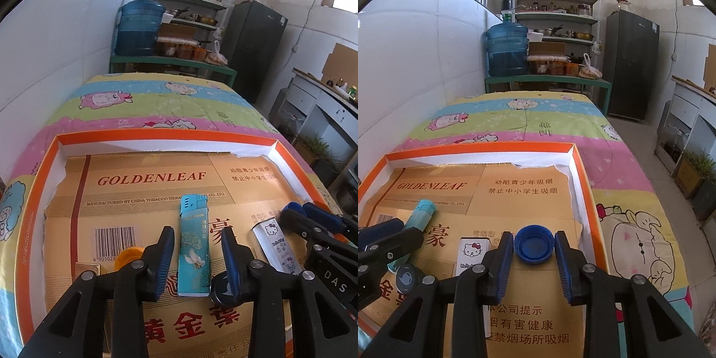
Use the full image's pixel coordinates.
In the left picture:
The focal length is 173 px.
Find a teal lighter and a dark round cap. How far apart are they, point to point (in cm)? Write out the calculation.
Teal lighter: pixel (194, 246), depth ≈ 11.9 cm
Dark round cap: pixel (224, 285), depth ≈ 10.6 cm
Difference in the image plane ≈ 3.4 cm
Depth difference = 11.9 - 10.6 = 1.3 cm
Straight-line distance = √(difference in the image plane² + depth difference²) = √(3.4² + 1.3²) = 3.6 cm
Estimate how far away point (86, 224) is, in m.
0.114
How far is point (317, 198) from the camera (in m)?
0.183
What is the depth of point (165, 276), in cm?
8.2
